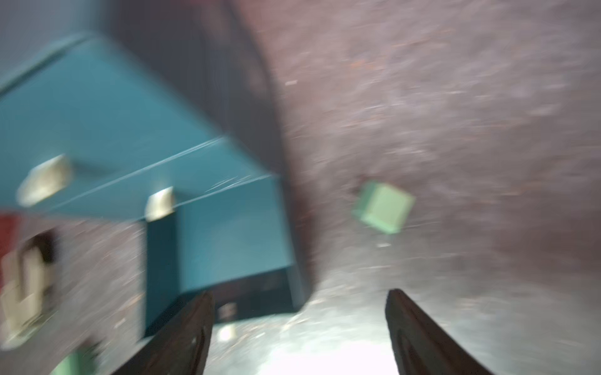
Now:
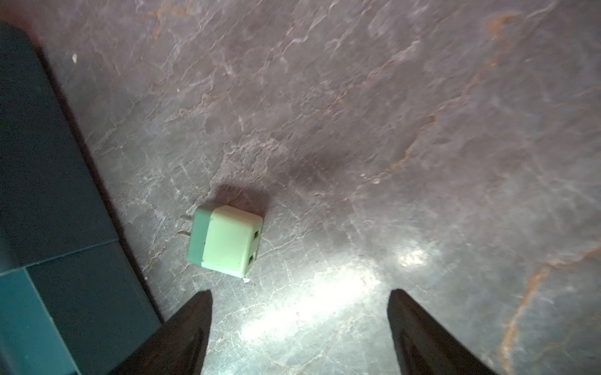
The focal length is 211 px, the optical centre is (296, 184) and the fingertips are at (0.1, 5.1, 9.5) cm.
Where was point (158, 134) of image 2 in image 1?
[337, 133]
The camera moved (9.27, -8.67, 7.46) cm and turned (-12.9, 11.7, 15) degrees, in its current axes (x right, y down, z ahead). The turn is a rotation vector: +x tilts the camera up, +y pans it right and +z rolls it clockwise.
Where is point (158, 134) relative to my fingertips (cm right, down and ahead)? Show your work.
Same point in image 1: (337, 133)
Lens distortion: small
Corrected for the turn = (337, 133) rotated by (12.9, -11.7, -15) degrees = (273, 76)
Shift in x = 273 − 158 = 115 px
Pixels from centre = 273 − 296 = -23 px
Depth = (focal length × move right − pixels from centre × move ahead) / shift = (211 × 9.27 − (-23) × 7.46) / 115 = (1955.97 − (-171.58)) / 115 = 2127.55 / 115 = 18.5 cm
Right of the camera ≈ -12.2 cm
Down from the camera ≈ -4.1 cm
Offset = (right, down, depth) − fingertips = (-12.2, -4.1, 18.5) − (0.1, 5.1, 9.5) = (-12.3, -9.2, 9.0) cm
Would closing now pinch that exact spot? no
